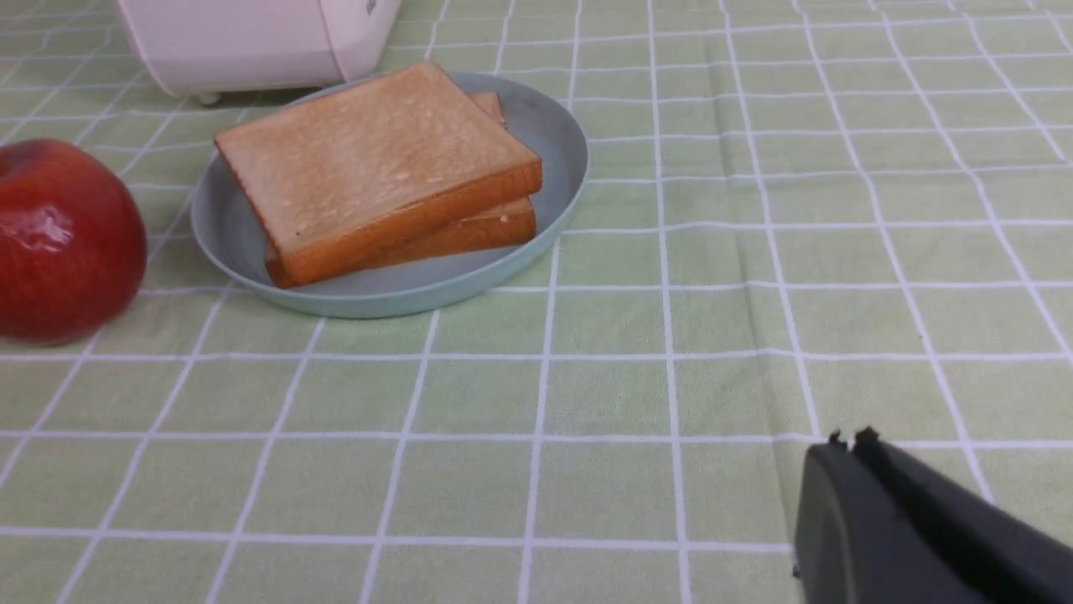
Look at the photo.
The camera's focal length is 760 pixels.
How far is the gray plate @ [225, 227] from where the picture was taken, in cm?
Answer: ~35.5 centimetres.
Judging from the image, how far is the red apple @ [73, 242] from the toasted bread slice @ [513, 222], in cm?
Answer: ~17.0 centimetres.
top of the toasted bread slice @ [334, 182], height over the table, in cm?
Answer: ~3.7 centimetres.
